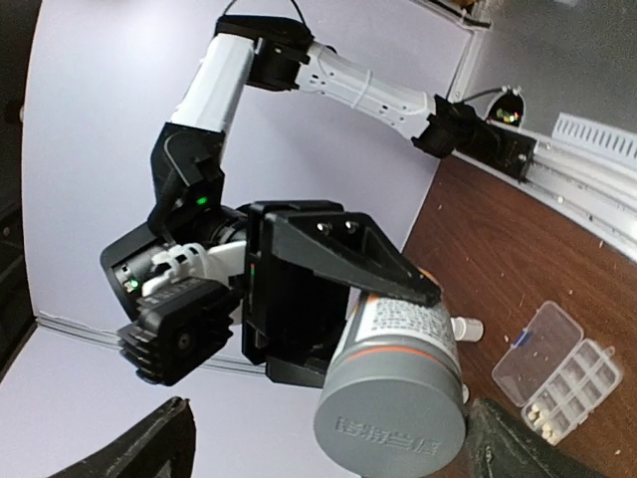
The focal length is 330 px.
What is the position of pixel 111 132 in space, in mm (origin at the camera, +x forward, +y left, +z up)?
(581, 458, 247)

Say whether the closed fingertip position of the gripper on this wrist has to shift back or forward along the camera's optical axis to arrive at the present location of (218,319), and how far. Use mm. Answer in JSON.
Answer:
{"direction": "forward", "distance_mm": 51}

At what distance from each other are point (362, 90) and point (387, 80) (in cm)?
4.2

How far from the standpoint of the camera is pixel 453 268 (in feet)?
1.84

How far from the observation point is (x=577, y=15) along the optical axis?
0.32 meters

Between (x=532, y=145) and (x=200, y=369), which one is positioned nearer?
(x=532, y=145)

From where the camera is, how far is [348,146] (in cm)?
68.0

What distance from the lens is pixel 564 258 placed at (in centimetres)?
34.4

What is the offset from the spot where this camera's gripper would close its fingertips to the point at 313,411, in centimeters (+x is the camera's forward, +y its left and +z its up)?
(76.8, 4.3, -40.0)

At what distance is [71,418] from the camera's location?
565 mm

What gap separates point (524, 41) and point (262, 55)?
44.4cm

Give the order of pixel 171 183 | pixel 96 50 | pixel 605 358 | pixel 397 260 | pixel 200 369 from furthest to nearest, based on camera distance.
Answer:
pixel 200 369 → pixel 96 50 → pixel 605 358 → pixel 171 183 → pixel 397 260

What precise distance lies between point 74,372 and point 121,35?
0.82 m

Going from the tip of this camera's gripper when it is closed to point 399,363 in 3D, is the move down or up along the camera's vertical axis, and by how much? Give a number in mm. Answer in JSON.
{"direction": "up", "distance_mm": 18}

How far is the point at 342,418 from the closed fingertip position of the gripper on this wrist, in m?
0.006

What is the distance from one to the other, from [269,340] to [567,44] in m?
0.55

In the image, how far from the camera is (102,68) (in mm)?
512

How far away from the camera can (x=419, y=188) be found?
29.59 inches

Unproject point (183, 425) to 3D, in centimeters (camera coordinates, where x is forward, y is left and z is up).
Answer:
(9.1, 4.7, -5.7)

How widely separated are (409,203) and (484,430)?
0.71m

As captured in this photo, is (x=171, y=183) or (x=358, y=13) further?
(x=358, y=13)

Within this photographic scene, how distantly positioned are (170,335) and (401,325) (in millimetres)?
88

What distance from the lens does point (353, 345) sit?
0.376 ft

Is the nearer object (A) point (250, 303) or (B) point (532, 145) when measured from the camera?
(A) point (250, 303)

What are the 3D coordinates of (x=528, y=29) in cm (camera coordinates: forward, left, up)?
(42.6, -34.9, 38.3)

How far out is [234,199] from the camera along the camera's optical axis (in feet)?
2.29

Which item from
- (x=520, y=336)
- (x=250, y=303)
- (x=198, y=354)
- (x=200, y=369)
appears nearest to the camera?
(x=198, y=354)
